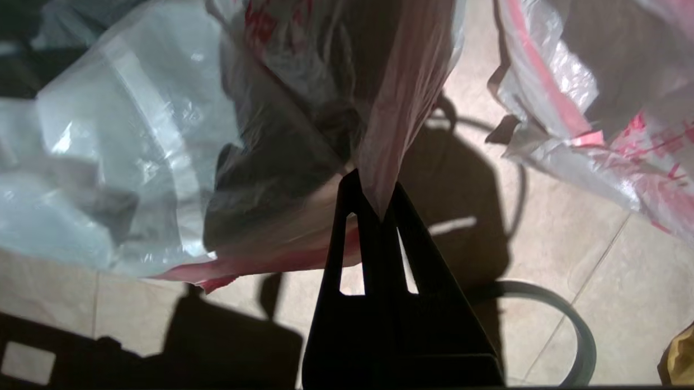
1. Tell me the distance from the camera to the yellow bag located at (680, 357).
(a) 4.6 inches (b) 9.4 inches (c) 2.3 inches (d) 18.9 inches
(d)
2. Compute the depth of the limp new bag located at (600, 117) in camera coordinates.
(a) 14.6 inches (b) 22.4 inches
(a)
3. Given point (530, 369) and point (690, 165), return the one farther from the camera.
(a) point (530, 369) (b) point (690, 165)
(a)
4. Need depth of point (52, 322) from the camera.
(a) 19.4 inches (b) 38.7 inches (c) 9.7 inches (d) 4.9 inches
(a)
